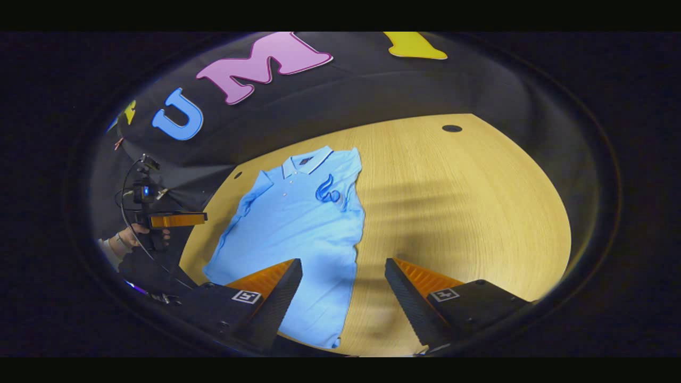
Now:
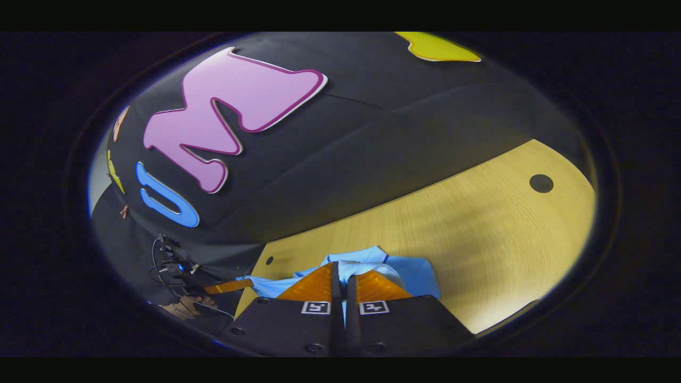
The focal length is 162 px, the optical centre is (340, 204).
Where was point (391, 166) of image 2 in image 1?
[351, 103]
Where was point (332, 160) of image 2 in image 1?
[318, 94]
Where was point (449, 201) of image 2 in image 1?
[386, 132]
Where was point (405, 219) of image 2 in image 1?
[353, 138]
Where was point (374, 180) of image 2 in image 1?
[338, 110]
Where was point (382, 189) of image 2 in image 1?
[343, 117]
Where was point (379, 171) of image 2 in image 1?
[343, 105]
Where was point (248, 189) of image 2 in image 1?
[260, 105]
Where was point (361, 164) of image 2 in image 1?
[333, 99]
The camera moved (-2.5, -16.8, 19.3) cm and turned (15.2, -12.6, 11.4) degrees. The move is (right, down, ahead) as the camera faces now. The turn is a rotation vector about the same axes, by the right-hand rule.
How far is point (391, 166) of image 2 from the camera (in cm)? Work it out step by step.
Same point in image 1: (351, 103)
Lens distortion: too large to triangulate
Depth by eye: about 28.4 cm
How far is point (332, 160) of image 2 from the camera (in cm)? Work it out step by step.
Same point in image 1: (318, 94)
Lens distortion: too large to triangulate
Depth by eye: about 26.8 cm
